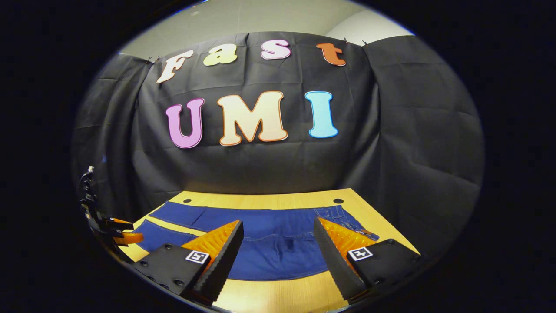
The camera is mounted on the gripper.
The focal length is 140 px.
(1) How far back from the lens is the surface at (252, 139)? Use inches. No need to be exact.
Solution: 28 in.
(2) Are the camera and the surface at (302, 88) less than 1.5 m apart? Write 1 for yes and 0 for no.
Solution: 1
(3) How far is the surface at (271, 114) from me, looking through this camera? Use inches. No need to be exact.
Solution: 27 in.
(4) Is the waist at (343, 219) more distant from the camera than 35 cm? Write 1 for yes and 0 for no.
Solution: 1
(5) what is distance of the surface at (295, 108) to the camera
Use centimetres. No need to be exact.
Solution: 70 cm.
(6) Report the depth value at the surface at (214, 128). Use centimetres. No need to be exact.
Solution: 68 cm.
